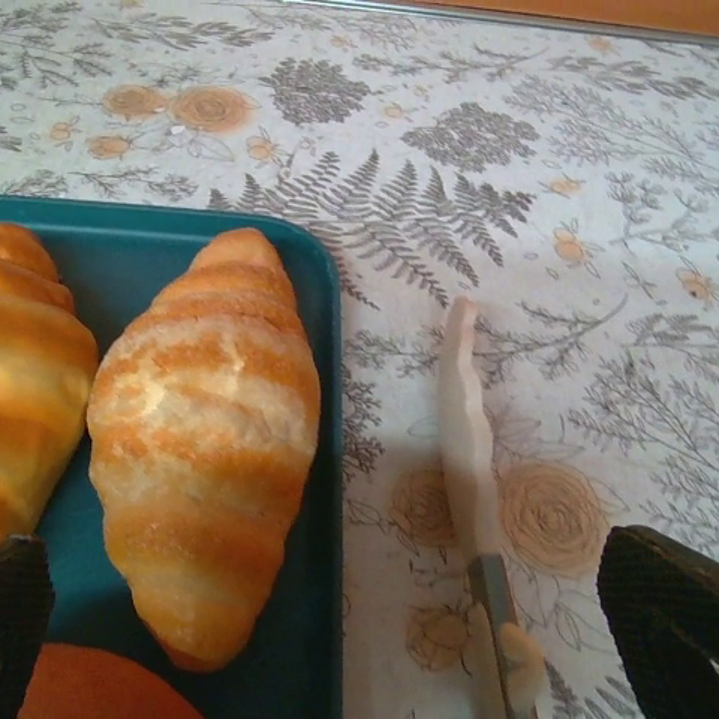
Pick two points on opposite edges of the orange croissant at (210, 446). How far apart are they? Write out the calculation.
True span: about 6.3 cm
Endpoints: (87, 413), (307, 473)
Span in pixels = sqrt((307 - 87)^2 + (473 - 413)^2) = 228 px
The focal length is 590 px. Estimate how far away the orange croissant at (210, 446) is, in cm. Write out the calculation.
Depth = focal length * true span / span in pixels = 590 * 6.3 / 228 = 16.3 cm
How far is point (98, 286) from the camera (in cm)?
22.9
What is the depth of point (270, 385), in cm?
15.9
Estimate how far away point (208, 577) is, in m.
0.14
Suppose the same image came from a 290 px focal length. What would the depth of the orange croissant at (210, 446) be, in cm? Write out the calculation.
Depth = focal length * true span / span in pixels = 290 * 6.3 / 228 = 8.0 cm
